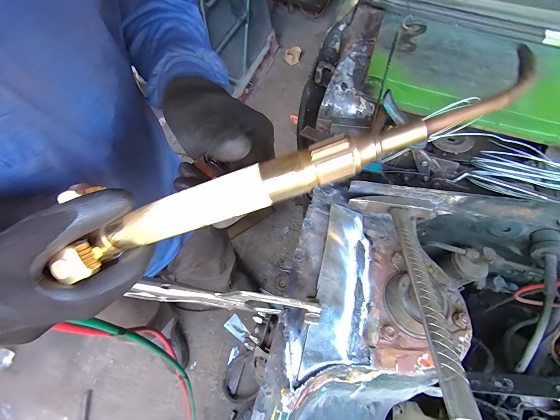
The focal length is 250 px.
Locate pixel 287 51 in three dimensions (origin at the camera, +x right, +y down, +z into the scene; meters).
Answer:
(0.061, -1.238, 1.977)

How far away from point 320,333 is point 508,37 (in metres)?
0.548

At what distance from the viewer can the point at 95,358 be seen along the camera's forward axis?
1196 millimetres

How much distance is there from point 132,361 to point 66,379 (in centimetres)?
28.4

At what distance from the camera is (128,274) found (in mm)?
180

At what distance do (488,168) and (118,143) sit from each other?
1.836ft

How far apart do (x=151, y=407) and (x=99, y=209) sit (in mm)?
1331

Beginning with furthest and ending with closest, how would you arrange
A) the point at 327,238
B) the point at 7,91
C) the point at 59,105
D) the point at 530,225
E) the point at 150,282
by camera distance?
the point at 530,225, the point at 327,238, the point at 150,282, the point at 59,105, the point at 7,91

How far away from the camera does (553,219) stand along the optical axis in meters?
0.375

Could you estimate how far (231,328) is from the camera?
1222mm

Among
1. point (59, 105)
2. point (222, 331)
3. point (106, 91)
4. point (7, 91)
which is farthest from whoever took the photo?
point (222, 331)

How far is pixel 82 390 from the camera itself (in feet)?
3.717

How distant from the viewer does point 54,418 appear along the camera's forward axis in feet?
3.618

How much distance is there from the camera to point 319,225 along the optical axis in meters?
0.374

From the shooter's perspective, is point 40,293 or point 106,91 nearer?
point 40,293

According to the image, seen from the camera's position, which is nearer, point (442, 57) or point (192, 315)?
point (442, 57)

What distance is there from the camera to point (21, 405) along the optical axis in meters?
1.129

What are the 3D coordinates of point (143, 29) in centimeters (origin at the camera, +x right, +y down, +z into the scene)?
(-15.2, -20.1, 28.3)

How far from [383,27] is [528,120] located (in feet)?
0.938

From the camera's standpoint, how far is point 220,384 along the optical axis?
1.120 metres

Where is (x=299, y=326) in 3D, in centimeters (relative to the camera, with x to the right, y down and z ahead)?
(2.2, 13.4, 29.1)

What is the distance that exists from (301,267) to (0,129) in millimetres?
298

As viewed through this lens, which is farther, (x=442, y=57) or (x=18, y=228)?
(x=442, y=57)
